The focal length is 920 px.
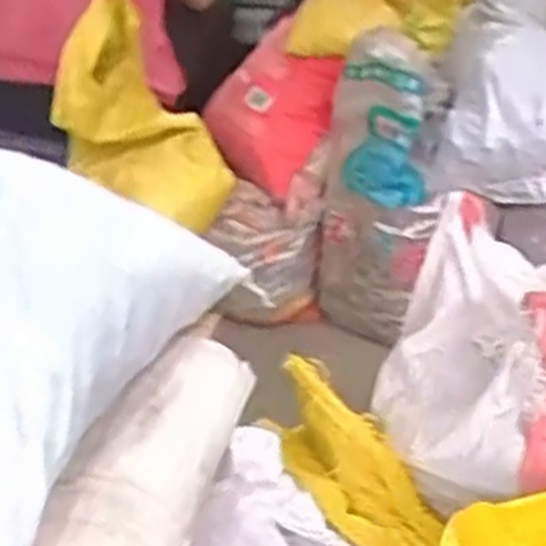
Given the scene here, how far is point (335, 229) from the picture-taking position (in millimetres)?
1638

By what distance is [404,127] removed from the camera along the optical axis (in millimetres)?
1524

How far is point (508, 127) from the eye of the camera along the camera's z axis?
57.07 inches

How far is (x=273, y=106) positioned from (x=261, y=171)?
118 millimetres

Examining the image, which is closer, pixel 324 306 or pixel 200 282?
pixel 200 282

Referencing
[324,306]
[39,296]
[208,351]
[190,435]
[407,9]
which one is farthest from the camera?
[324,306]

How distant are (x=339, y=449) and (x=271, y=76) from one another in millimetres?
894

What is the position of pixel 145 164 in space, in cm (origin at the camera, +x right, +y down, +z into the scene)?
(-21.3, -18.1, 159.3)

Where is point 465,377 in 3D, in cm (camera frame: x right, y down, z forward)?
(19.6, 10.6, 92.2)

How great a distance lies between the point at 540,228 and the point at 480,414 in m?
0.743

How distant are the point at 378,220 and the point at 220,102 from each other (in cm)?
38.6

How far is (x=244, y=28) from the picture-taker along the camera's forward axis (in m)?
2.271

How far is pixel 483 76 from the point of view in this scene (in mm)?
1458

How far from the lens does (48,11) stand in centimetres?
170.4

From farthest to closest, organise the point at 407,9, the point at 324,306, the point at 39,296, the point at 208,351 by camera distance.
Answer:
the point at 324,306 → the point at 407,9 → the point at 208,351 → the point at 39,296

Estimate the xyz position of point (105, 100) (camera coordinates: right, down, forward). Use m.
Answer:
(-0.250, -0.259, 1.439)

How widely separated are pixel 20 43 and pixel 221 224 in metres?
0.479

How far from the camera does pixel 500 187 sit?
158.0 centimetres

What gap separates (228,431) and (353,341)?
3.319 feet

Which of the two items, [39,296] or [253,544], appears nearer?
[39,296]

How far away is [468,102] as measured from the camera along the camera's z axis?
1.473 meters

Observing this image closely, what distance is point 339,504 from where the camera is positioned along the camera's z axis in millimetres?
870
